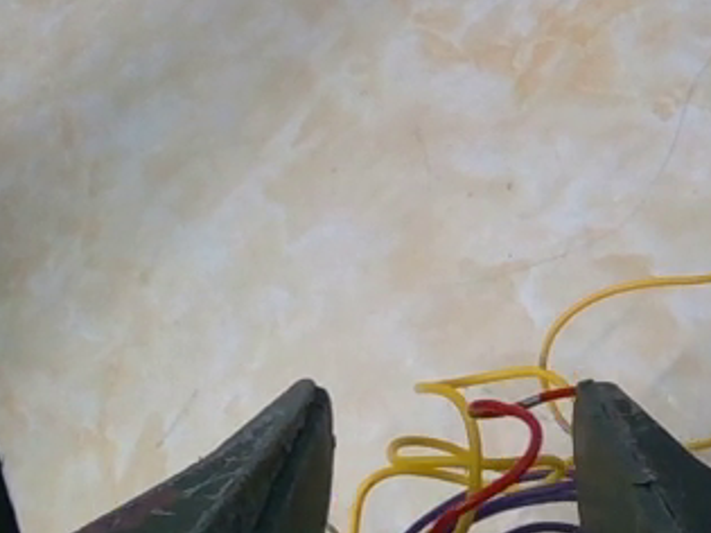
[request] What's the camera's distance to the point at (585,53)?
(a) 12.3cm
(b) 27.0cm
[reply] b
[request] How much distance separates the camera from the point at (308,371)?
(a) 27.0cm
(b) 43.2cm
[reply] a
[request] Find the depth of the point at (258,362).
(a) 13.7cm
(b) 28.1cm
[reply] b
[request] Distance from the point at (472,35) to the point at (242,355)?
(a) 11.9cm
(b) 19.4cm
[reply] a
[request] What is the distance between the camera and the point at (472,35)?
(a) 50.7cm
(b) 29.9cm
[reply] b
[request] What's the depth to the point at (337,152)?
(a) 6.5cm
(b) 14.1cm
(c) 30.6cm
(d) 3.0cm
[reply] c
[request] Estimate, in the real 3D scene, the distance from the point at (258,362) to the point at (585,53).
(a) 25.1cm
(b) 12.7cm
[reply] b
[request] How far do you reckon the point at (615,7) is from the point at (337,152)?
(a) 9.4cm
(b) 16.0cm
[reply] a
